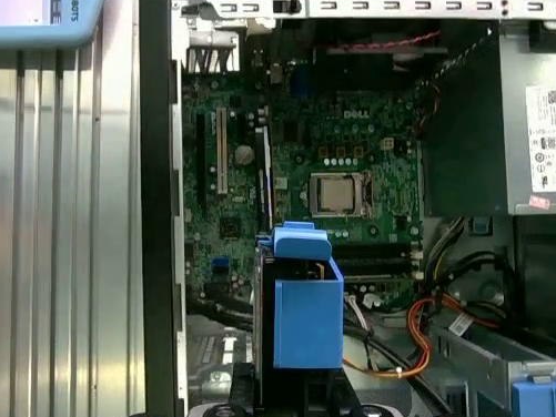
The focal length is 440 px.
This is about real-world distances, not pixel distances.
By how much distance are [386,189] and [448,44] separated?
0.153m

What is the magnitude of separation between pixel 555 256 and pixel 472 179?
0.124 m

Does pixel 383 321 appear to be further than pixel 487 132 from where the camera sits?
Yes

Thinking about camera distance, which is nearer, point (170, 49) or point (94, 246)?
point (170, 49)

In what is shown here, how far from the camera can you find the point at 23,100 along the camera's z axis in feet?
1.466

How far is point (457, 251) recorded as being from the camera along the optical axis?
46.5 centimetres

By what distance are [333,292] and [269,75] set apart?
13.58 inches

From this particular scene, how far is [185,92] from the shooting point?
442 mm

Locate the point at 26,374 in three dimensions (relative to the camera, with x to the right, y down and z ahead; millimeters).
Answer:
(-257, 169, 435)

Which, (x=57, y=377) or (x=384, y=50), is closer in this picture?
(x=384, y=50)

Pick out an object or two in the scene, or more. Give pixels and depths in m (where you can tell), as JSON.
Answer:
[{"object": "processor socket", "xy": [341, 193], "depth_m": 0.446}, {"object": "disk", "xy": [307, 314], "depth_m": 0.123}, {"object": "orange cables", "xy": [425, 351]}]

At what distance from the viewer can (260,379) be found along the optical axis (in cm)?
13.1

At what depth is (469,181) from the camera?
14.71 inches

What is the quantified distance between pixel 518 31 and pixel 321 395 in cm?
31.6

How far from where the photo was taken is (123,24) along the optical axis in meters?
0.459

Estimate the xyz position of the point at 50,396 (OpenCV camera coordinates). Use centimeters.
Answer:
(-23.2, 19.2, 43.7)

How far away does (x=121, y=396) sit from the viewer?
1.451ft

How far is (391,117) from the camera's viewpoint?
1.504 feet
